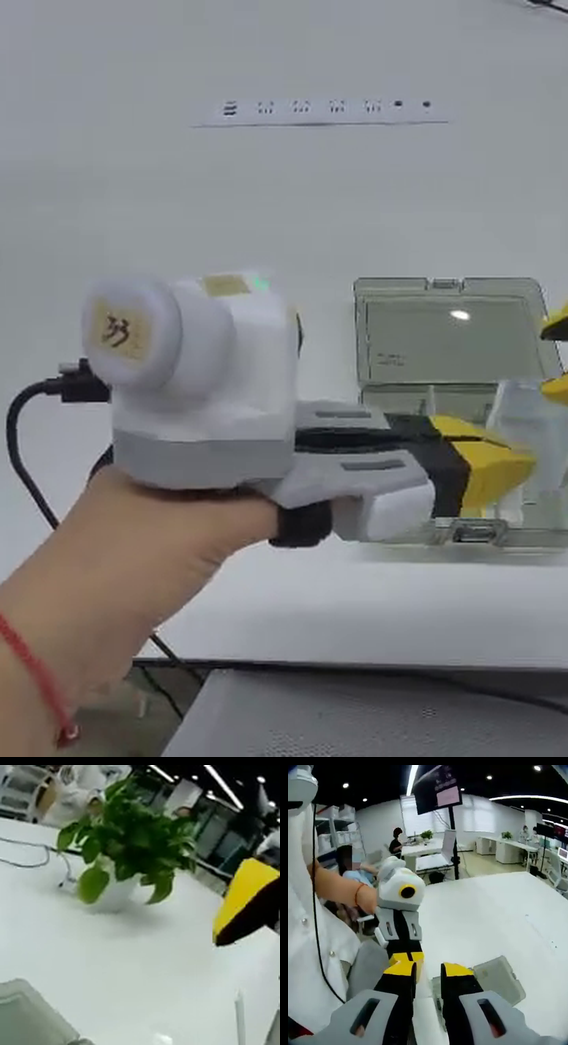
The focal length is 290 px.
| far object the spot at (39,859) vs the potted plant at (123,855) | the spot at (39,859) |
| the spot at (152,951) vs the spot at (260,957) farther | the spot at (260,957) |
| measured depth of the spot at (157,997) | 49.9 cm |
| sensor-to-spot at (203,910) distance | 125.8 cm |
| shallower of the spot at (95,929) and the spot at (215,1011) | the spot at (215,1011) |
